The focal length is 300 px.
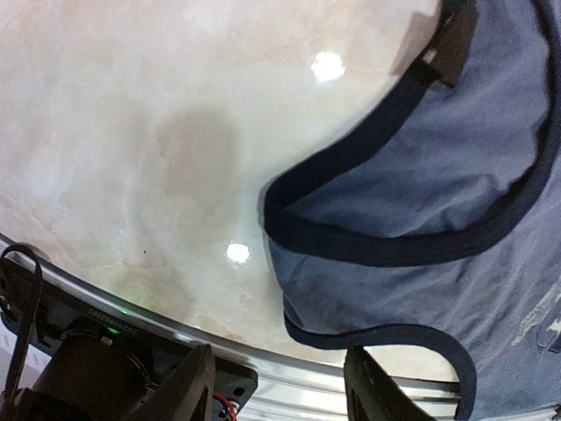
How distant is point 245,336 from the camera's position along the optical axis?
6.55 inches

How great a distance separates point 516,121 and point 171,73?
0.187 m

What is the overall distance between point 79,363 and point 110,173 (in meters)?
0.107

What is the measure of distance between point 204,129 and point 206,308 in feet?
0.319

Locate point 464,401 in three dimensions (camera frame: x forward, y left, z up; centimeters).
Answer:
(20.3, -17.6, -18.5)

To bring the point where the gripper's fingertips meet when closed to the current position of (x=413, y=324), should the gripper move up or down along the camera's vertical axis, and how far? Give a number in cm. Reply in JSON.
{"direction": "down", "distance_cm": 2.3}

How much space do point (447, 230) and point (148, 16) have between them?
0.609 feet

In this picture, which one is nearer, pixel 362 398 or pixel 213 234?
pixel 362 398

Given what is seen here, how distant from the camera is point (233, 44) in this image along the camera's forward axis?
11.7 centimetres

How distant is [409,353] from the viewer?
179mm

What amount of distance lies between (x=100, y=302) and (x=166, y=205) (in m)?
0.083

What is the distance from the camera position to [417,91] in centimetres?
12.3

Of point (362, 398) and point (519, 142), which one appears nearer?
point (362, 398)

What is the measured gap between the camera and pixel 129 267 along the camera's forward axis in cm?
14.9

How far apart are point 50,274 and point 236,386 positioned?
14.0 cm

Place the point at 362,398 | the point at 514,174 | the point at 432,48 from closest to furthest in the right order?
1. the point at 362,398
2. the point at 432,48
3. the point at 514,174

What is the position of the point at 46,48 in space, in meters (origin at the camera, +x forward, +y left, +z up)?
(0.109, 0.123, 0.083)

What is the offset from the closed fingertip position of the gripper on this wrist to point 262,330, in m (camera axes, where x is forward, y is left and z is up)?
(0.072, 0.010, -0.020)

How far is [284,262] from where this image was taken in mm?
146

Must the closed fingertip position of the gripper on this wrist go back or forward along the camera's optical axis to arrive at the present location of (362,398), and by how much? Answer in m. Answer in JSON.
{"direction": "back", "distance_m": 0.021}

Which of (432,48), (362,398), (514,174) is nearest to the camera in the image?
(362,398)

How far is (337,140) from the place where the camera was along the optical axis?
0.435ft

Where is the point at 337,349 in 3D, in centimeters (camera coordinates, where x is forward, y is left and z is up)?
(16.5, -3.6, -8.8)

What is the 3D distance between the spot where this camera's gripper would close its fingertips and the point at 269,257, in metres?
0.063

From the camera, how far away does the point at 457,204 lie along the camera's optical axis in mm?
141

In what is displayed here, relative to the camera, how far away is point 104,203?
13.8cm
